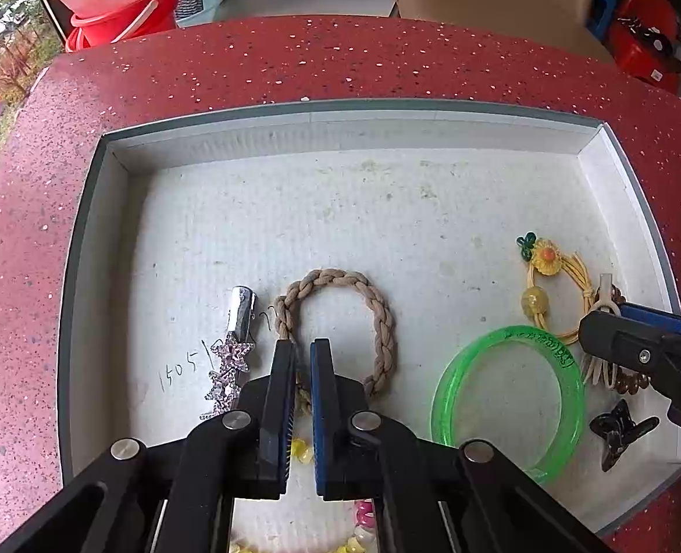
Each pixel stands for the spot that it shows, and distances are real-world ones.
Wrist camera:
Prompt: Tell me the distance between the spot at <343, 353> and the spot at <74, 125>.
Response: The actual distance between the spot at <343, 353> and the spot at <74, 125> is close to 23.3 cm.

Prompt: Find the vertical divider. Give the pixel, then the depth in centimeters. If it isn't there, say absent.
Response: absent

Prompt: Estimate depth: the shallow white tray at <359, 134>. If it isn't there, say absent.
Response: The estimated depth of the shallow white tray at <359, 134> from the camera is 17.0 cm.

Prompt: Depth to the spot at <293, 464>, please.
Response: The range from the camera to the spot at <293, 464> is 12.9 cm.

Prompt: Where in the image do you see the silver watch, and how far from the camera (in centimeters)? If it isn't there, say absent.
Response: absent

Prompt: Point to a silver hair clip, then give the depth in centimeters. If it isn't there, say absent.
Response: <234, 349>, 13.3 cm

